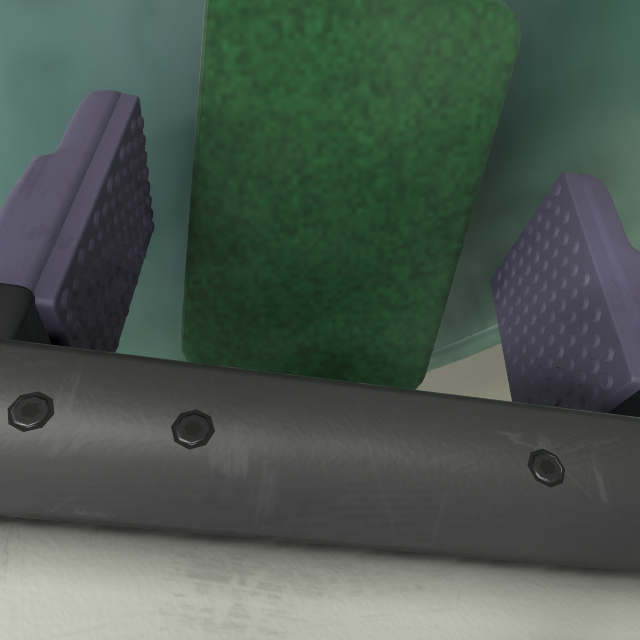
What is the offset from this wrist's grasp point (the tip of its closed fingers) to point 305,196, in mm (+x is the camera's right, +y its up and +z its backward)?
(-8, 0, 4)

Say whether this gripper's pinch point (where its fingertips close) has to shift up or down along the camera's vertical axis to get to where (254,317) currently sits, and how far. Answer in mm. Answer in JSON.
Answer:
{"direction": "down", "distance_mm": 27}

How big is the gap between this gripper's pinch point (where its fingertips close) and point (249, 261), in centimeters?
2.6

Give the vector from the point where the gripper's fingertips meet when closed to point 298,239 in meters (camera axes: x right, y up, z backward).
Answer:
(-0.010, -0.009, 0.000)

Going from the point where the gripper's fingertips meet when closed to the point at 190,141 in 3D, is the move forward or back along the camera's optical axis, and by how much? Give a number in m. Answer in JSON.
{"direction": "forward", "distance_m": 0.020}

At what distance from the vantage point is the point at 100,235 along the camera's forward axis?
9.4cm

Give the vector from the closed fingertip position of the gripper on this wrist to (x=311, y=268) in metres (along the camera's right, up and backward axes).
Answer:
(-0.007, -0.015, -0.003)

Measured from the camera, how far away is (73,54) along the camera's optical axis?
139 millimetres

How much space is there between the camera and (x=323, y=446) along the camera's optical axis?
2.54 inches

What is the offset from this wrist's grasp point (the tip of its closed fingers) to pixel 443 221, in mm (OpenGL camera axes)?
(24, -5, 0)

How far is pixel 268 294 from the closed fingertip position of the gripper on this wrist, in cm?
2.8

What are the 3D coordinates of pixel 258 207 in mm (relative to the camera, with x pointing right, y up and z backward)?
(-14, 25, -125)

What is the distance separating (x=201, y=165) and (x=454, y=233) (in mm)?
60

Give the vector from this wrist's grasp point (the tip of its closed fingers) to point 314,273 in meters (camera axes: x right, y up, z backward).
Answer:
(-0.007, -0.017, -0.004)

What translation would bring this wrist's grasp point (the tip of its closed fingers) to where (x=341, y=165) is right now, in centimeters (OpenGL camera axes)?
(0.0, 0.6, 0.7)

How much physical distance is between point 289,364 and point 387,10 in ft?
0.272

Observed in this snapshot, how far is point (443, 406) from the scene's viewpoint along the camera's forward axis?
0.071 meters

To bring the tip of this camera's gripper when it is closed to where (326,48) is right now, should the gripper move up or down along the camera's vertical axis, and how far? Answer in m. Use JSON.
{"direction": "up", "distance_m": 0.027}

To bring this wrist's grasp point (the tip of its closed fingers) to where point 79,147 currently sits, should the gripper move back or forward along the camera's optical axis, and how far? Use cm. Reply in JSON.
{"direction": "back", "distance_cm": 3.3}

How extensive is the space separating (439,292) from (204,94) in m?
0.070
